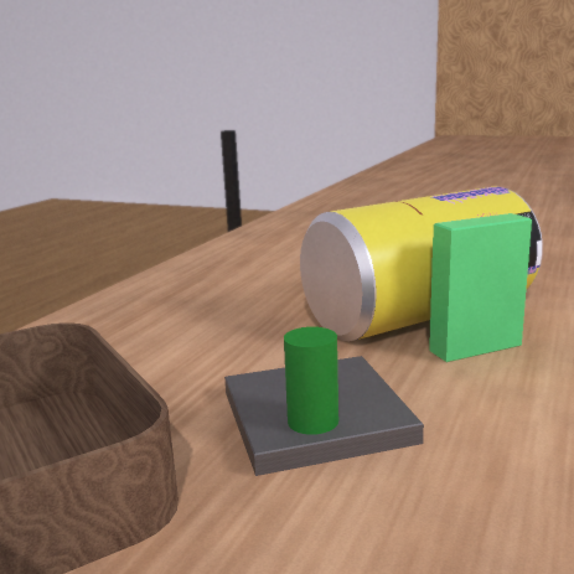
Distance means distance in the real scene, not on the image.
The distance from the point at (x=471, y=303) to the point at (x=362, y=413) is 9 cm.
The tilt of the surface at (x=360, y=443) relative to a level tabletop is 89 deg.
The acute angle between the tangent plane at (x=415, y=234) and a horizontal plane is 48 deg.
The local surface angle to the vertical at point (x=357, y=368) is 90 deg.
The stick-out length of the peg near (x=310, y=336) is 3 cm.
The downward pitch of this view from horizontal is 18 deg.
